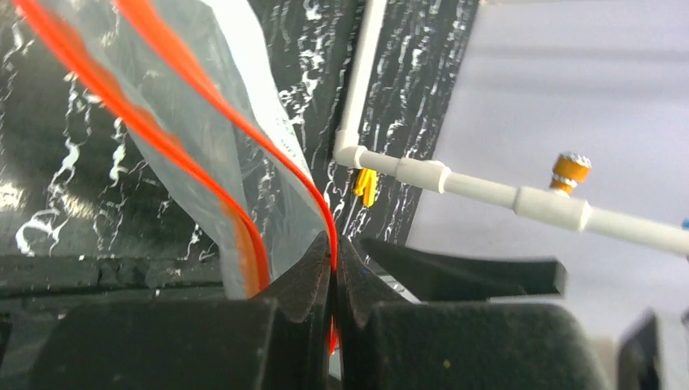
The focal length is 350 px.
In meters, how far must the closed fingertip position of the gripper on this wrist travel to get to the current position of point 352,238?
0.503

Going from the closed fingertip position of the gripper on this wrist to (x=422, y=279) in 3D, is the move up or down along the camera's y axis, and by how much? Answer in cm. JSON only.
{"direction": "down", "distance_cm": 3.7}

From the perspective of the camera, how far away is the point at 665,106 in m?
0.692

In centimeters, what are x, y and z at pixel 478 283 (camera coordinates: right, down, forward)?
(8.5, 5.1, 21.3)

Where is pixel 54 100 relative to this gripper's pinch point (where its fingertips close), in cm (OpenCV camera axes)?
(-20.1, -8.8, 9.9)

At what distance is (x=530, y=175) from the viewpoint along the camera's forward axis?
0.800 m

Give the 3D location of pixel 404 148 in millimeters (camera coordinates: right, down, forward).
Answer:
(137, -104, 732)

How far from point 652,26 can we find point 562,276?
2.785 feet

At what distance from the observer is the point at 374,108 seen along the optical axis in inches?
23.50

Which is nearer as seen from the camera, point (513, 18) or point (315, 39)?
point (315, 39)

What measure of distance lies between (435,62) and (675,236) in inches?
21.37

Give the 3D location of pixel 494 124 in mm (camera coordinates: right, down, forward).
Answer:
(384, -181, 859)

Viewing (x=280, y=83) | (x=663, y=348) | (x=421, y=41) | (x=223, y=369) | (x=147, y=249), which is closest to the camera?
(x=223, y=369)

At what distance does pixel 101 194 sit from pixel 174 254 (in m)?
0.097

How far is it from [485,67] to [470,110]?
0.119 meters

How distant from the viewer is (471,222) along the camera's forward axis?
852 millimetres

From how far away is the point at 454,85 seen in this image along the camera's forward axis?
0.872 metres

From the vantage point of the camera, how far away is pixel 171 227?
348 millimetres

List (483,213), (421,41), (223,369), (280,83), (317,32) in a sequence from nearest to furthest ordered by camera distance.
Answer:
(223,369)
(280,83)
(317,32)
(421,41)
(483,213)

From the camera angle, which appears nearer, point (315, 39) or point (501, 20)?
point (315, 39)

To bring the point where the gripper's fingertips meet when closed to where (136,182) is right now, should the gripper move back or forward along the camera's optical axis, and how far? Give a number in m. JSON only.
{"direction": "forward", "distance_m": 0.161}

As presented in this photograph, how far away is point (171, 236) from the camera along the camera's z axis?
1.151ft

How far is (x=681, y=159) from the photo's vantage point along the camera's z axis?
66.7cm

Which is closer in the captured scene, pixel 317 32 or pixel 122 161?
pixel 122 161

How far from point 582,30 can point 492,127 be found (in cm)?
28.1

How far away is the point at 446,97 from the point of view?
0.845 metres

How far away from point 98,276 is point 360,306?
32.4 cm
